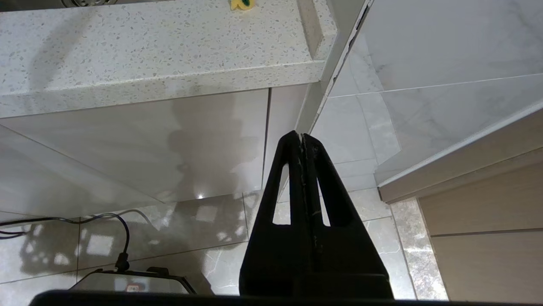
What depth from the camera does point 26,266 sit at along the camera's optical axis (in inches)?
35.51

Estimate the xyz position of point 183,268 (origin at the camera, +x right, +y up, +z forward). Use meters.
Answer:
(-0.291, -0.384, 0.916)

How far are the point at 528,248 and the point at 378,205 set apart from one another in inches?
16.13

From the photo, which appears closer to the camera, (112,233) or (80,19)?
(80,19)

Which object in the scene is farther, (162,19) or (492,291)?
(492,291)

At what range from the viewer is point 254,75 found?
0.280m

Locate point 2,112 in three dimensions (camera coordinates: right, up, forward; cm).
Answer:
(-27.0, 4.1, 28.0)

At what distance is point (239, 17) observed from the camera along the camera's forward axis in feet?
0.951

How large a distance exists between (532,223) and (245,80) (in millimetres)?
731

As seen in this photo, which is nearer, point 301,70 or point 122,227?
point 301,70

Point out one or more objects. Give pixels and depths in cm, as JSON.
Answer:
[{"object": "tiled floor", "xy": [212, 238], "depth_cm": 95.0}]

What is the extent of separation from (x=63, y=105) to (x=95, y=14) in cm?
9.9

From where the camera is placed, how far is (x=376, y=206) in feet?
3.202

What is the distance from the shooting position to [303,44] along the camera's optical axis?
0.922 feet

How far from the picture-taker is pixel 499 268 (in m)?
0.717

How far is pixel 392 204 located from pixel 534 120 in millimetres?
560

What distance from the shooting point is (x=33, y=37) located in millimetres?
275

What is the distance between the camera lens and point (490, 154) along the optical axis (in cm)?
57.0
